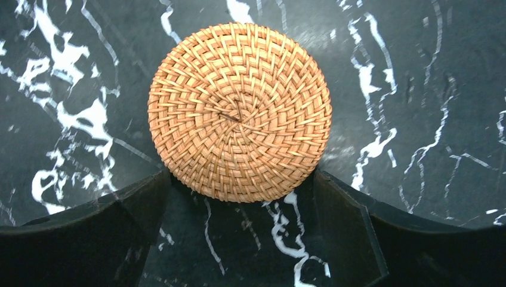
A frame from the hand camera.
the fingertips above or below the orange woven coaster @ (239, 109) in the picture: below
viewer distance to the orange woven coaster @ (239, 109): 0.132 metres
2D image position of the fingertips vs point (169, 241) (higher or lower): higher
